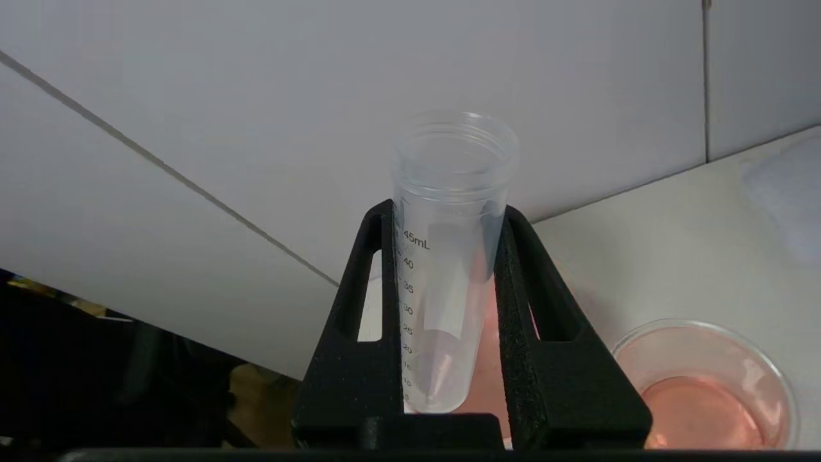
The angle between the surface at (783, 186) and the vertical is 88°.
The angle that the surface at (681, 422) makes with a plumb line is 89°.
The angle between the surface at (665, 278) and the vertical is 90°.
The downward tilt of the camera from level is 45°.
